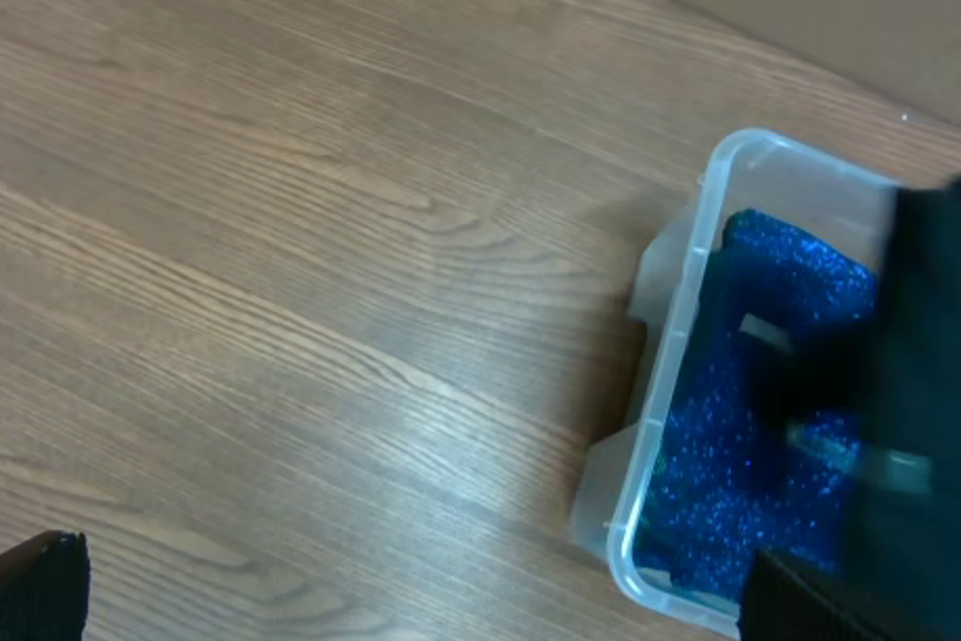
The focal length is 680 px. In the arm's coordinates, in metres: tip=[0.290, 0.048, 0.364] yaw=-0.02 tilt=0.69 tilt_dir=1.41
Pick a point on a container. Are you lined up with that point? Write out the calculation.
Container: at (773, 174)
Spot straight below the gripper: (343, 509)
Error right in the picture: about 0.253 m
Error up in the picture: about 0.204 m
Picture right, in the arm's axes = (cos(yaw), sin(yaw)) = (cos(-0.02), sin(-0.02)) = (1.000, -0.020)
Picture up, in the arm's axes = (-sin(yaw), cos(yaw)) = (0.020, 1.000)
Move = error right * picture right + error up * picture up = 0.253 * (1.000, -0.020) + 0.204 * (0.020, 1.000) = (0.257, 0.199) m
Goal = tip + move = (0.290, 0.048) + (0.257, 0.199) = (0.547, 0.247) m
Length of the move = sqrt(0.257^2 + 0.199^2) = 0.325 m
Lined up (within 0.02 m)? 0.325 >= 0.02, so no
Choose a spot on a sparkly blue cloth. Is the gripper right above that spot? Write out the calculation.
Sparkly blue cloth: at (750, 484)
Spot straight below the gripper: (343, 509)
Error right in the picture: about 0.215 m
Error up in the picture: about 0.017 m
Picture right, in the arm's axes = (cos(yaw), sin(yaw)) = (cos(-0.02), sin(-0.02)) = (1.000, -0.020)
Picture up, in the arm's axes = (-sin(yaw), cos(yaw)) = (0.020, 1.000)
Move = error right * picture right + error up * picture up = 0.215 * (1.000, -0.020) + 0.017 * (0.020, 1.000) = (0.215, 0.013) m
Goal = tip + move = (0.290, 0.048) + (0.215, 0.013) = (0.505, 0.061) m
Length of the move = sqrt(0.215^2 + 0.013^2) = 0.215 m
Lined up (within 0.02 m)? 0.215 >= 0.02, so no
